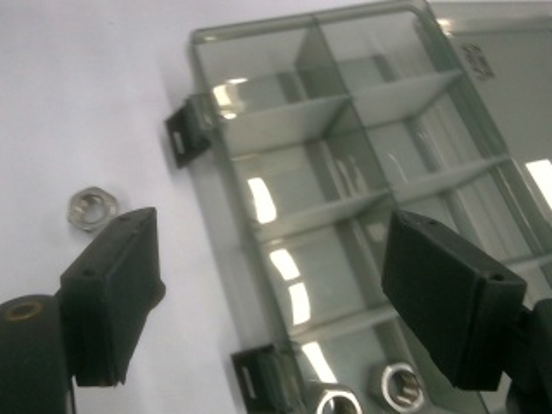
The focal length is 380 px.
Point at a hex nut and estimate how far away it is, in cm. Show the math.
Pixel: (94, 204)
Edge pixels: (74, 223), (109, 193)
Apparent size = √((109 - 74)² + (223 - 193)²) = 46 px
Real size ≈ 2.1 cm
Depth = focal length · real size / apparent size = 380 · 2.1 / 46 = 17.3 cm
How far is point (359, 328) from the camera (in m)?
0.180
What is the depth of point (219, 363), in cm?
17.0
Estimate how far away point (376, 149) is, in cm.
21.3
